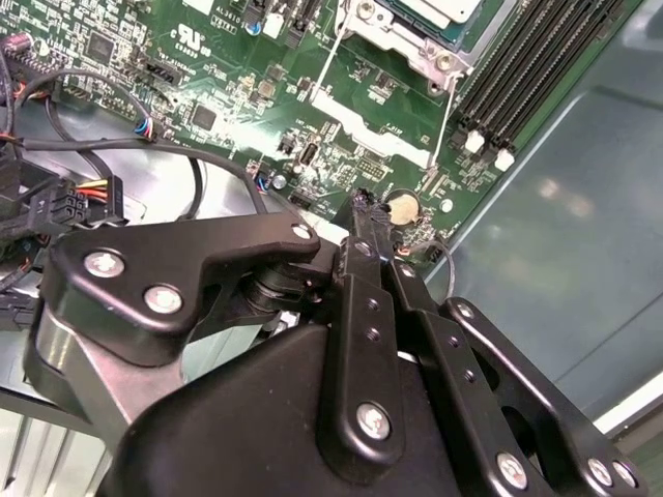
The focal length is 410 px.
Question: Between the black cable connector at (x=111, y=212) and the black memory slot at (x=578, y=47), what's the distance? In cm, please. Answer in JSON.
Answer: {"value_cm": 24.6}

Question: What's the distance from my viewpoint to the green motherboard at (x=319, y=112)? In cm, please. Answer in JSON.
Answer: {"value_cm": 21.9}

